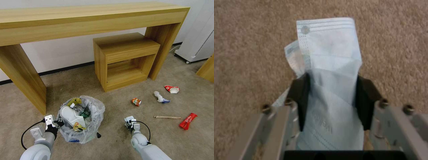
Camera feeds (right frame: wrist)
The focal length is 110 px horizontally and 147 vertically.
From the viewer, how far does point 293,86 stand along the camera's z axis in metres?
0.102

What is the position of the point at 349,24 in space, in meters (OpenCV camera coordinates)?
(0.035, -0.051, 0.132)

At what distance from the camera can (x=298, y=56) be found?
13.6cm

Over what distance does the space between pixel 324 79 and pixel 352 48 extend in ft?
0.139

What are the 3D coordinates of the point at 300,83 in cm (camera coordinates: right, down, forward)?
(-2.0, 0.3, 10.5)

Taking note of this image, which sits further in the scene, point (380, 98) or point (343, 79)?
point (343, 79)

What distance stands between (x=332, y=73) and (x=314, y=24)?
5.3cm

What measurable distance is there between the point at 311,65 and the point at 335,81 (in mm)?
28

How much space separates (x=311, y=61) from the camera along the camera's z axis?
0.390ft

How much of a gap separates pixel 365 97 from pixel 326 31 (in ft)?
0.245

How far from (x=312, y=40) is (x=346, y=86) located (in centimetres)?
5.7

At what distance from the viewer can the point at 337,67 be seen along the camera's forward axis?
12.0 cm

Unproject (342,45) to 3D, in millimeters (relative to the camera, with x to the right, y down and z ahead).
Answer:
(25, -31, 127)

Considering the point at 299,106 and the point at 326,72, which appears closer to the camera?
the point at 299,106

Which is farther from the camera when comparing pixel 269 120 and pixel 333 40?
pixel 333 40

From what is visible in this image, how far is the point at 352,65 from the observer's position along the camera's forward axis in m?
0.117

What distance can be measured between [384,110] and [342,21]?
0.300 feet

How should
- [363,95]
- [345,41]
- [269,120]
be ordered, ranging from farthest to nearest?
[345,41]
[363,95]
[269,120]

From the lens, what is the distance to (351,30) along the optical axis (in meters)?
0.131

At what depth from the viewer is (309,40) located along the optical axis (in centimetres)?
12.9

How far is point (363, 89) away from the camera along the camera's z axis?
103 mm

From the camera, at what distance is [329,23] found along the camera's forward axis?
0.438 feet

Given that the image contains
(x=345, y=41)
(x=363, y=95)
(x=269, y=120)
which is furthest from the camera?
(x=345, y=41)
